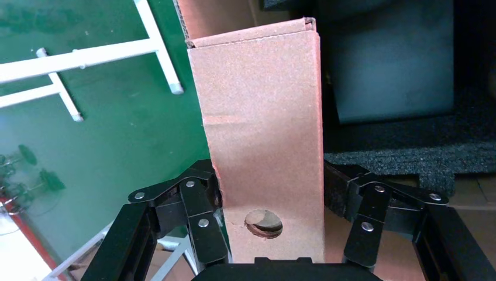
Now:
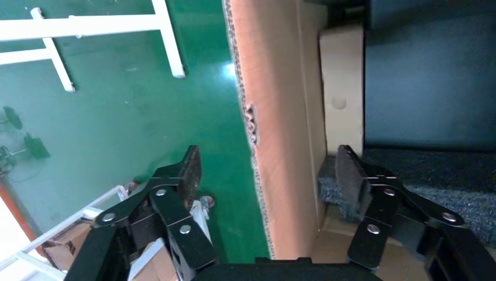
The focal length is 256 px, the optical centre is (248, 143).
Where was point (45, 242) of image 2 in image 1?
[70, 266]
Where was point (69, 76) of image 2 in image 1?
[77, 107]
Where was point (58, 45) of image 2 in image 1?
[63, 79]
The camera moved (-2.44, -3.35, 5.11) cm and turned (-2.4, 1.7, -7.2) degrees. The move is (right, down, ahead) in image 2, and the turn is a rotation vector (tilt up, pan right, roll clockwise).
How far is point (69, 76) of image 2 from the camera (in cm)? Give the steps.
In image 1: (77, 107)
Lens distortion: small
Corrected for the turn = (77, 107) rotated by (2.4, -1.7, 7.2) degrees = (71, 73)
Parallax in y = 73 - 76 = -3 px, too small to triangulate
Depth by eye ~ 163.9 cm
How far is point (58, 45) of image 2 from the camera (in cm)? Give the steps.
In image 1: (63, 79)
Lens distortion: small
Corrected for the turn = (63, 79) rotated by (2.4, -1.7, 7.2) degrees = (59, 42)
Parallax in y = 42 - 45 = -3 px, too small to triangulate
Depth by eye ~ 155.7 cm
